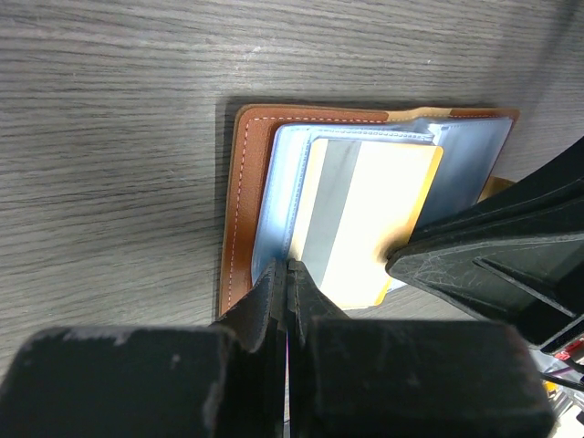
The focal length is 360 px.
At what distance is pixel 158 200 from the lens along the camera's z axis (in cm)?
11.4

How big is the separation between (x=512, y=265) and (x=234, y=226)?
0.118 m

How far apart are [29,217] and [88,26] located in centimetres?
5.3

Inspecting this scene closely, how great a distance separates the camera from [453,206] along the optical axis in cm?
18.7

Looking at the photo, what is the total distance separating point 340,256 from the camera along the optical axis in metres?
0.154

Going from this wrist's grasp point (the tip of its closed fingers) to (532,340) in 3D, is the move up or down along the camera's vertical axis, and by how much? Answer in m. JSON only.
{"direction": "down", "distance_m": 0.036}

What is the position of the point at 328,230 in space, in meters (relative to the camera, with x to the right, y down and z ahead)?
(0.014, 0.004, 0.143)

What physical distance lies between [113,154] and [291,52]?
6.2 centimetres

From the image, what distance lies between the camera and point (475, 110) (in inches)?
6.56

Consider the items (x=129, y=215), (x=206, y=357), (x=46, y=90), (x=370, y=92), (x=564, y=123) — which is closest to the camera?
(x=206, y=357)

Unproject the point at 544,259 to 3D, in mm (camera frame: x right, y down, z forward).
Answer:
(104, 16, 147)

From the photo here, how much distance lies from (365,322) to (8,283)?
11.3 cm

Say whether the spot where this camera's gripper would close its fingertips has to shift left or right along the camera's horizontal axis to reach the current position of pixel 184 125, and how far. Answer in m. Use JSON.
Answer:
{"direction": "left", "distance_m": 0.029}

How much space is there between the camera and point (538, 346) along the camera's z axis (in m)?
0.158

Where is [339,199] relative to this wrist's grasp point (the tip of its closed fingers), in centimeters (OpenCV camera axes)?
(2.1, -2.6, -1.4)

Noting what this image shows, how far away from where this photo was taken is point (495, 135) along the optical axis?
0.177 meters

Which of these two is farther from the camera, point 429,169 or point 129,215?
point 429,169

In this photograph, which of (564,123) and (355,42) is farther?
(564,123)

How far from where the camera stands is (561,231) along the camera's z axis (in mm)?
133

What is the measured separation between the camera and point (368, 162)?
13.1cm

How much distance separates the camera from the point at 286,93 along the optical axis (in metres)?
0.119

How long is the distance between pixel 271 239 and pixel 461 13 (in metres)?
0.117

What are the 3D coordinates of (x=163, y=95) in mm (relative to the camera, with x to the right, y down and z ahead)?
(-36, -35, 100)

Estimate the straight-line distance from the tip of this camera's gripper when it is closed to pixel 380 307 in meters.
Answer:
0.105

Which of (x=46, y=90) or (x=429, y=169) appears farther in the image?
(x=429, y=169)

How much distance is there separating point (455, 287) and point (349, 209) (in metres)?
0.064

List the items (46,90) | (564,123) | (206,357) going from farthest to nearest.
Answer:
(564,123), (46,90), (206,357)
